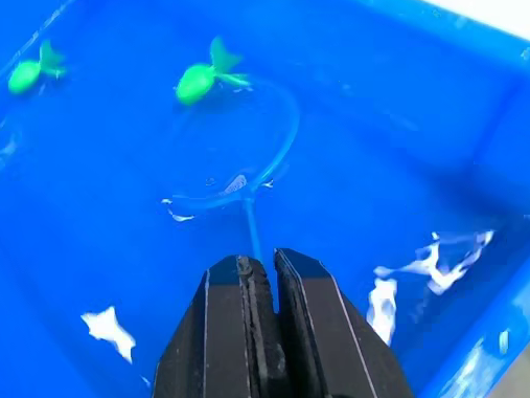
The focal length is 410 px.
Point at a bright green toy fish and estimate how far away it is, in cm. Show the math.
Location: (199, 79)
Edges: (181, 78), (240, 59)
Apparent size = sqrt((240 - 181)^2 + (78 - 59)^2) = 62 px
Real size ≈ 3.0 cm
Depth = focal length * real size / apparent size = 410 * 3.0 / 62 = 19.8 cm
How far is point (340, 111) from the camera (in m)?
0.173
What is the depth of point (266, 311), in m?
0.071
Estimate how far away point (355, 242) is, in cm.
15.6
